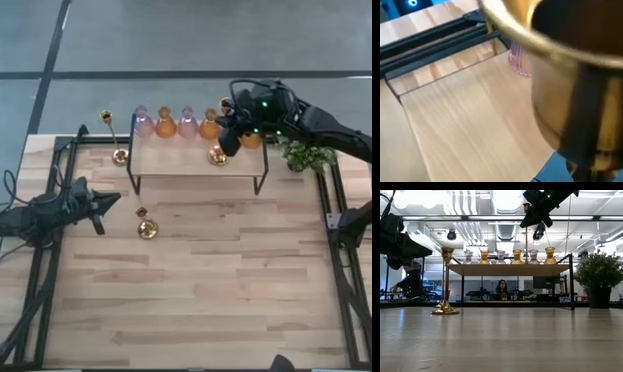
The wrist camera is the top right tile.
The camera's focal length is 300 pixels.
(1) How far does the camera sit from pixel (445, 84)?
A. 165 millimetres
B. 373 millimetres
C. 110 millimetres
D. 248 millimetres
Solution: B
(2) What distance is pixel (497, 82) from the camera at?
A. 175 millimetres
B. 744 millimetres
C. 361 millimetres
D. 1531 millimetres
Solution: C
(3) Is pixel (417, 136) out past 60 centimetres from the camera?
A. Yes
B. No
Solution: B
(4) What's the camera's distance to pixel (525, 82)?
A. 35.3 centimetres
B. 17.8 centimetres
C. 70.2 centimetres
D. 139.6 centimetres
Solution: A
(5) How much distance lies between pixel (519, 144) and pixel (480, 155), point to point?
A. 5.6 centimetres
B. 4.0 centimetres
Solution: B
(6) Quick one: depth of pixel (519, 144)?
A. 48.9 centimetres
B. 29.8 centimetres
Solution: B
